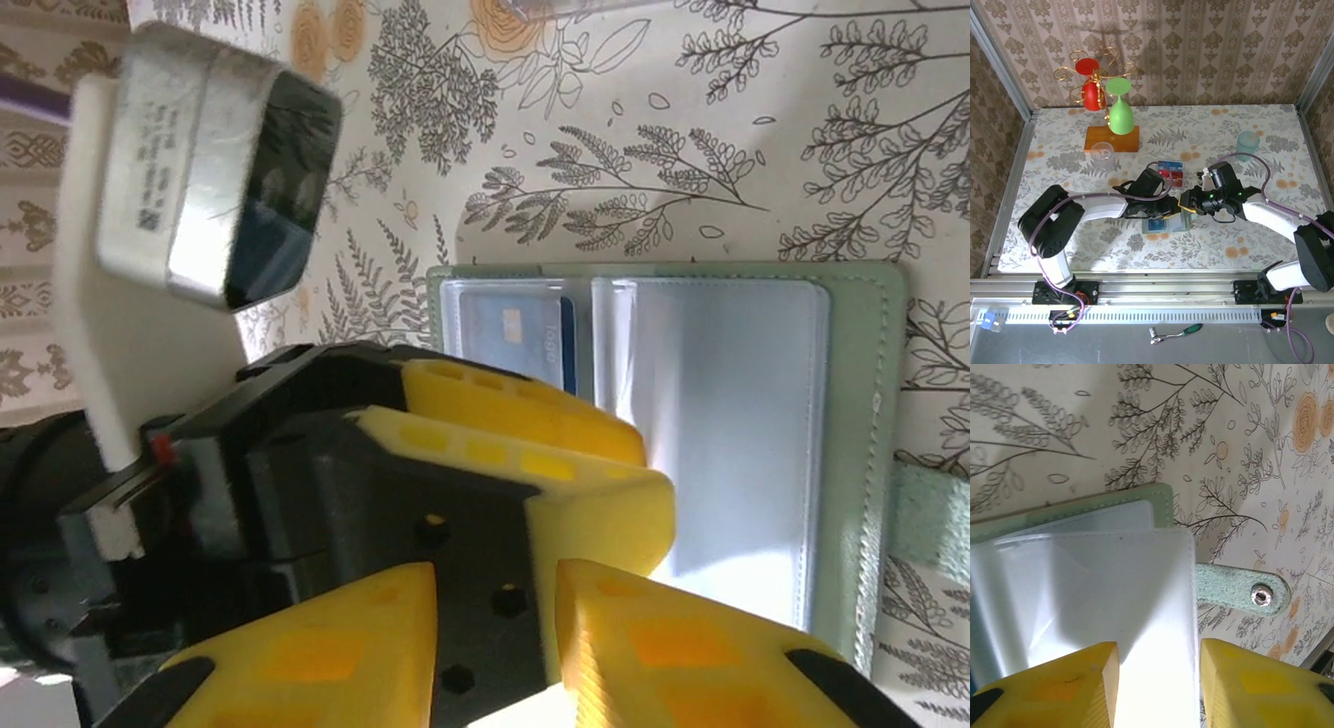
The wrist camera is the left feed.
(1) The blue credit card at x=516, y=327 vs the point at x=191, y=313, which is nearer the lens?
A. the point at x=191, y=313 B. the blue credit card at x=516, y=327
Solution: A
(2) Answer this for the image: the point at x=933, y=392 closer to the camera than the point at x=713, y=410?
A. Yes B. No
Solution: A
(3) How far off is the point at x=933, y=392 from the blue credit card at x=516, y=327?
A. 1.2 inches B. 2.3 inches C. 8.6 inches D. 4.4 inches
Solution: D
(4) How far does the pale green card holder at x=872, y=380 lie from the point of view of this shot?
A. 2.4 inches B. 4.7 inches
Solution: B
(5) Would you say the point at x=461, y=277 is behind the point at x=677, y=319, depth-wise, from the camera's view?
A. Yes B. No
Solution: A
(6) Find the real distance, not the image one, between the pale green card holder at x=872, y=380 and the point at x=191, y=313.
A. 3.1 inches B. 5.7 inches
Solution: B
